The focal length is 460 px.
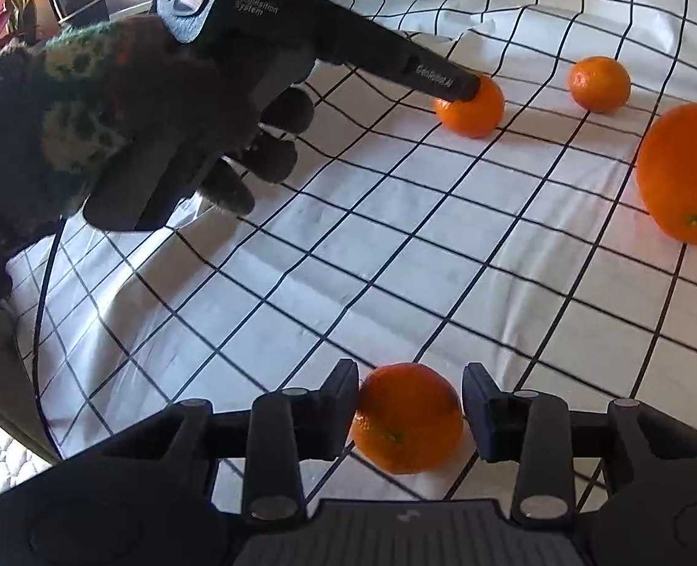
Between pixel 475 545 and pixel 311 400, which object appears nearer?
pixel 475 545

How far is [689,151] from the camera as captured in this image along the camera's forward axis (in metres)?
0.166

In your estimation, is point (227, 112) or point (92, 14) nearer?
point (227, 112)

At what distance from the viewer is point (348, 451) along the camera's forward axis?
0.188 meters

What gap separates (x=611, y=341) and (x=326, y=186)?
0.672 feet

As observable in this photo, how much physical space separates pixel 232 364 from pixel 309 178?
5.76 inches

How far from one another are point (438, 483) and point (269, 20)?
18.6 centimetres

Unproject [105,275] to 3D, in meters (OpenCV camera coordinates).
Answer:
(-0.177, -0.003, 0.300)

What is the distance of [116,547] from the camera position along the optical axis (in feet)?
0.150

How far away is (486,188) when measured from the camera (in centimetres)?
26.7

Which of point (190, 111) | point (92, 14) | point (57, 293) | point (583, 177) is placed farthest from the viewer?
point (92, 14)

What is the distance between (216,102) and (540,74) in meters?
0.296

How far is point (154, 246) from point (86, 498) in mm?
270

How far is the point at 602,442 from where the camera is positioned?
0.076m

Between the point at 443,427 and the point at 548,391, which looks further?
the point at 548,391

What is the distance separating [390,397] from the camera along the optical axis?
0.125 metres

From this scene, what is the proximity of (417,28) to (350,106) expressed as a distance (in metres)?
0.145

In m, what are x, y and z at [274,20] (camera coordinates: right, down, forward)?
(-0.029, -0.092, 0.143)

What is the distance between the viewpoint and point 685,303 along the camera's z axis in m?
0.181

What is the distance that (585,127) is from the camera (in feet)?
0.920

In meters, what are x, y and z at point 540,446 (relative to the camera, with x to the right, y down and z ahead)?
(0.032, 0.029, 0.071)

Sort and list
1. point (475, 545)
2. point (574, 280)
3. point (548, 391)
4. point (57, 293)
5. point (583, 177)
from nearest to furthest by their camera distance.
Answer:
point (475, 545) < point (548, 391) < point (574, 280) < point (583, 177) < point (57, 293)

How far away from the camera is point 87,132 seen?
0.487 ft
